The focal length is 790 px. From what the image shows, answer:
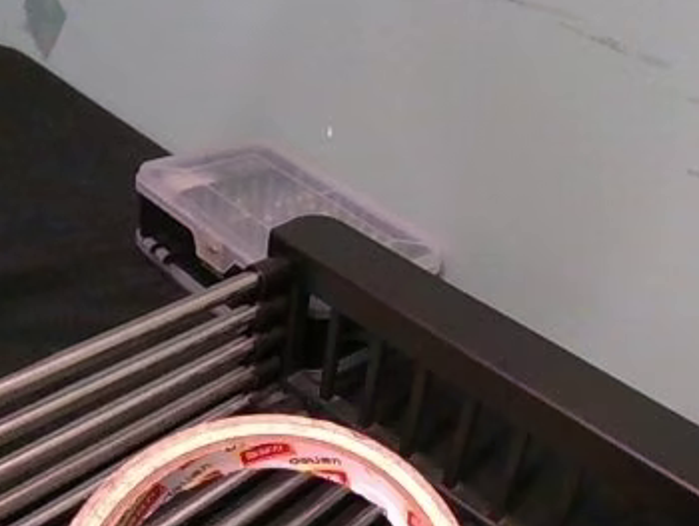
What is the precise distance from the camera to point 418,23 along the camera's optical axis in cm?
39.3

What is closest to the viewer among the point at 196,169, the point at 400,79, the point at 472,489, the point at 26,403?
the point at 26,403

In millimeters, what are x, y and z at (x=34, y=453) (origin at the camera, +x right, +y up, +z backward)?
(-104, -64, -271)

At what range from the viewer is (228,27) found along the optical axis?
0.509 meters

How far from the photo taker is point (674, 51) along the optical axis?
0.297 m

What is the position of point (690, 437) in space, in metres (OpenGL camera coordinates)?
(0.111, -0.057, -0.243)

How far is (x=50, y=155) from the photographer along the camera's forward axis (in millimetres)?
565

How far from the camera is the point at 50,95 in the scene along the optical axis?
0.657 metres

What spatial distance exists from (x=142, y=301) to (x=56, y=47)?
357 millimetres

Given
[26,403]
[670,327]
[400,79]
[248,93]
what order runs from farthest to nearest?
1. [248,93]
2. [400,79]
3. [670,327]
4. [26,403]

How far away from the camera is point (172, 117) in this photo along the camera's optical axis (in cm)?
58.6

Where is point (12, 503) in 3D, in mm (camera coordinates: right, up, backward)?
(-113, -81, -272)

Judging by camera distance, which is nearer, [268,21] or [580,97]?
[580,97]

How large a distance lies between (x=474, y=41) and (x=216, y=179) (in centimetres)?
16.2

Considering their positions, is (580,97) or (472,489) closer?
(472,489)

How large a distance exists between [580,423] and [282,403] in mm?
144

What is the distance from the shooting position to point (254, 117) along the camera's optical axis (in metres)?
0.514

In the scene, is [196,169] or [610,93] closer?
[610,93]

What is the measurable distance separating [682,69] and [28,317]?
0.324 meters

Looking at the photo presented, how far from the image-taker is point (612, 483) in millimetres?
245

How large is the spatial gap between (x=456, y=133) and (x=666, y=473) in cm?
21.1

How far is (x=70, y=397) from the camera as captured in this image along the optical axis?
0.273 meters

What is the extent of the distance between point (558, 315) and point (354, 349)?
99mm
